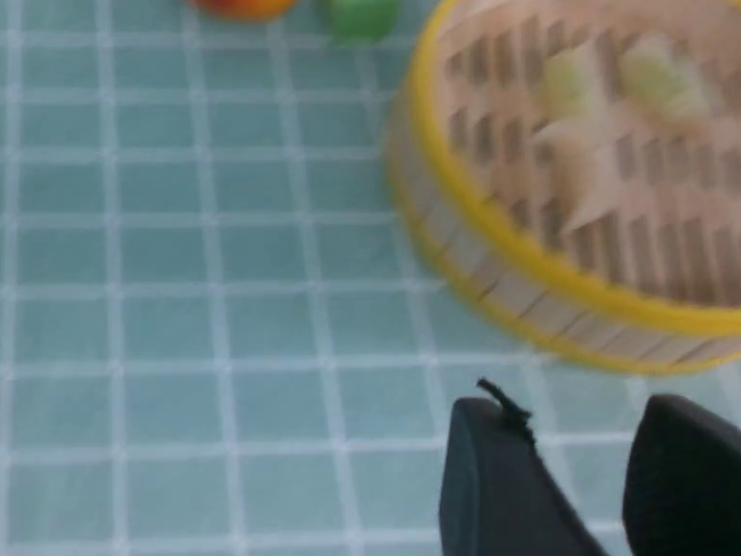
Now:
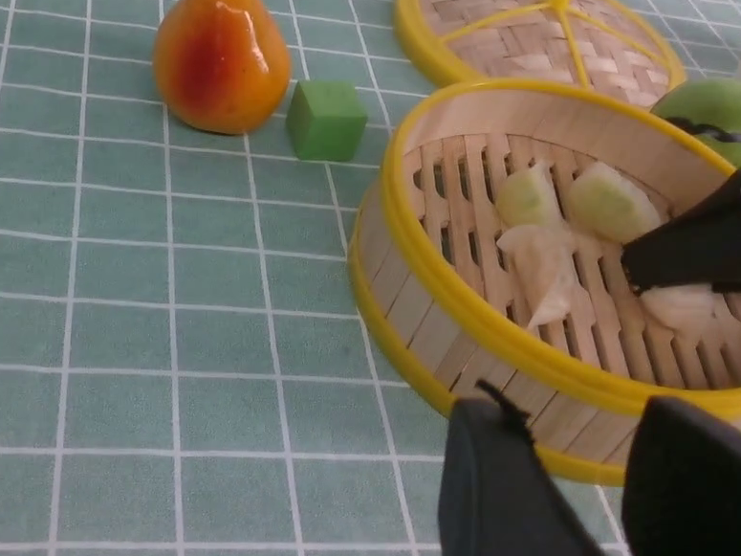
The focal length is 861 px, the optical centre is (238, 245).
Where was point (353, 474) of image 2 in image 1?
[387, 383]
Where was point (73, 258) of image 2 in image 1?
[107, 180]
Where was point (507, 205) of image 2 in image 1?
[549, 91]
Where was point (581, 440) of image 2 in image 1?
[615, 345]
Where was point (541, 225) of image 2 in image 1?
[583, 116]
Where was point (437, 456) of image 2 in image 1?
[469, 360]
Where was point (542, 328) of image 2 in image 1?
[582, 229]
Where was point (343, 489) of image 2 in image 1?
[378, 399]
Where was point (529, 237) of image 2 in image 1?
[569, 132]
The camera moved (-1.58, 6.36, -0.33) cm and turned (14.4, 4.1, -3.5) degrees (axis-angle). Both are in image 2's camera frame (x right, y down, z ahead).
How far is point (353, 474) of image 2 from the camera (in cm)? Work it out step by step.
Same point in image 1: (387, 383)
Lens distortion: small
Corrected for the turn = (387, 383) rotated by (-14.4, -4.1, 3.5) degrees = (317, 625)
Disparity in y = 625 − 474 = 151 px
Pixels from centre = 625 − 245 = 380 px
Depth = (focal length × move down − pixels from centre × move ahead) ÷ disparity = (861 × 6.36 − 380 × (-0.33)) ÷ 151 = (5475.96 − (-125.4)) ÷ 151 = 5601.36 ÷ 151 = 37.1 cm
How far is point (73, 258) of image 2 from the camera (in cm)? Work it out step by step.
Same point in image 1: (107, 180)
Lens distortion: small
Corrected for the turn = (107, 180) rotated by (-14.4, -4.1, 3.5) degrees = (39, 389)
Disparity in y = 389 − 258 = 131 px
Pixels from centre = 389 − 245 = 144 px
Depth = (focal length × move down − pixels from centre × move ahead) ÷ disparity = (861 × 6.36 − 144 × (-0.33)) ÷ 131 = (5475.96 − (-47.52)) ÷ 131 = 5523.48 ÷ 131 = 42.2 cm
